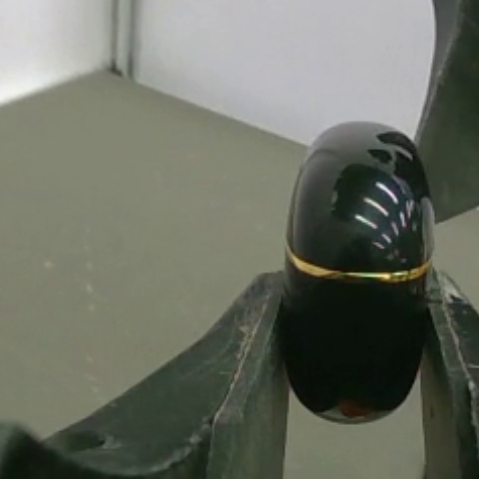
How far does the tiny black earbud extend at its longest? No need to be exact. 49 millimeters
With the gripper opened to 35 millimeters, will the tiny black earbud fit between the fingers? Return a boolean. True
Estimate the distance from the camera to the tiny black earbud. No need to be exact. 115 millimeters
